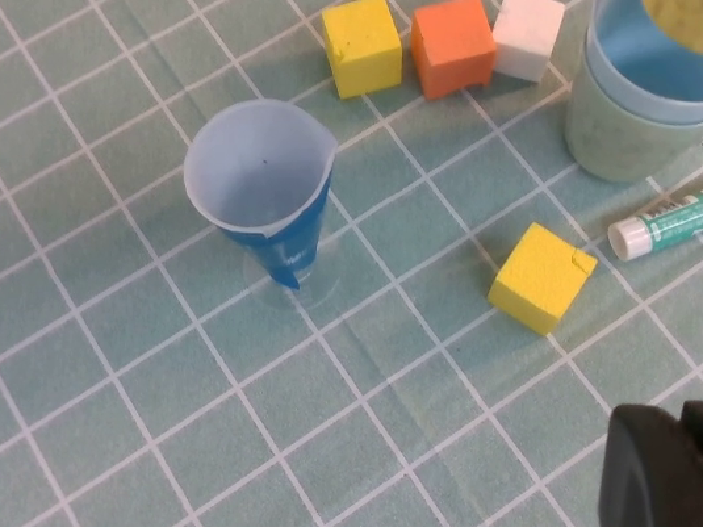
Estimate how far from the lens pixel (x=206, y=142) is. Give it in millimetres. Number only. Answer: 308
How much farther than pixel (x=326, y=141) is pixel (x=74, y=63) from the camera in millimetres? Number only. Answer: 157
distance from camera to pixel (x=189, y=263) in millimetres? Number only. Answer: 418
Pixel (x=270, y=426) — depth in millimetres? Number only. Answer: 389
Depth estimate for pixel (x=641, y=103), please. Give it in millimetres. Number only. Answer: 337
camera to pixel (x=183, y=525) distance pls
Give it in millimetres. Number only. Answer: 377
Can you measure pixel (x=206, y=142) to pixel (x=270, y=426) in millimetres? Number only. Answer: 151
